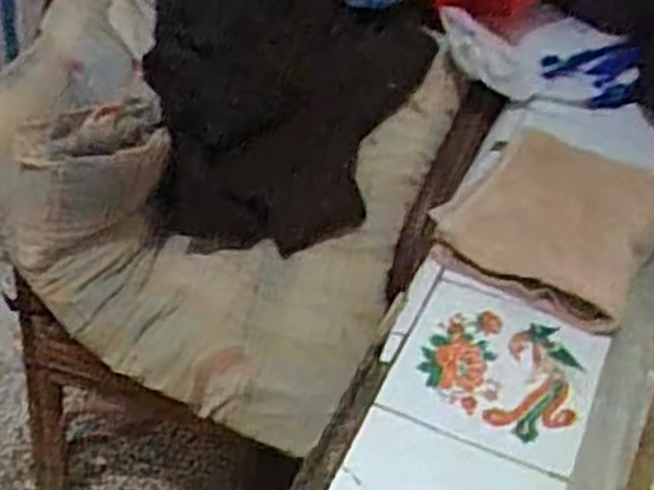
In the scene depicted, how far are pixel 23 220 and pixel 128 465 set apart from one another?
0.72m

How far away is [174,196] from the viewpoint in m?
1.09

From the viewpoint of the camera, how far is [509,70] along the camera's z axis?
1112mm

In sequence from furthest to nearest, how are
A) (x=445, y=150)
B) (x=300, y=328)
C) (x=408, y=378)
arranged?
(x=445, y=150) → (x=300, y=328) → (x=408, y=378)

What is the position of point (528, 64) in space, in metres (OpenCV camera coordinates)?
(0.251, -0.225, 1.122)

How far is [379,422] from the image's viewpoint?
64.7cm

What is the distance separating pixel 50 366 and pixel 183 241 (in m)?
0.30

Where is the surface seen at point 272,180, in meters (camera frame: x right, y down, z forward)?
(-0.070, -0.083, 1.150)

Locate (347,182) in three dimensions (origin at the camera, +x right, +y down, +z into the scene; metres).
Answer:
(0.025, -0.079, 1.124)

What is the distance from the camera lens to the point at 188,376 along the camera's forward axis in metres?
1.04

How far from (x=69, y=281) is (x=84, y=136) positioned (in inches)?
7.93

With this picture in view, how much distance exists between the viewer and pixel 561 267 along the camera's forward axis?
0.79 meters

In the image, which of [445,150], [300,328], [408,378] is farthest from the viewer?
[445,150]

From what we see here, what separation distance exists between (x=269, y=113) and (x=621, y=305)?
627mm

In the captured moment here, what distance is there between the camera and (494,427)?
2.158 ft

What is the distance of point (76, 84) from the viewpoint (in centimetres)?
93.0

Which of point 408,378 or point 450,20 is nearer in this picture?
point 408,378

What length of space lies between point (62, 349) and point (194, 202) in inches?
11.27

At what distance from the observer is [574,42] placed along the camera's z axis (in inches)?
45.28

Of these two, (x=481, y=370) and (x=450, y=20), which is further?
(x=450, y=20)

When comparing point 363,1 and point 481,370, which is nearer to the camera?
point 481,370

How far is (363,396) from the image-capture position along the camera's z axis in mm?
671

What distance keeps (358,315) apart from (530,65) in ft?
1.29
